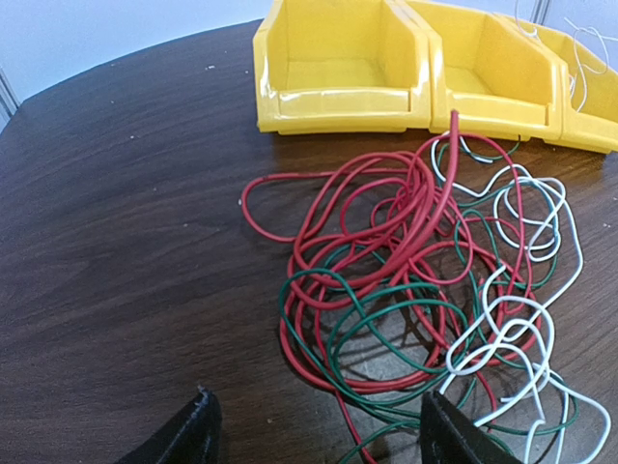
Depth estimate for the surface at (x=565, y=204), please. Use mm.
Somewhere near 203 mm.
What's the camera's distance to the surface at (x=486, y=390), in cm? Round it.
13 cm, roughly.
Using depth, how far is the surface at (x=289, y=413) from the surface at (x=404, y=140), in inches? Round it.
My estimate is 8 in.
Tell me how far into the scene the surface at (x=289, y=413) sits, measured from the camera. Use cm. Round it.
Around 13 cm.
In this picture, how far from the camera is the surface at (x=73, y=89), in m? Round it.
The camera is 0.36 m from the surface at (x=73, y=89).
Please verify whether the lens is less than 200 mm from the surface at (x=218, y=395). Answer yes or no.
Yes.
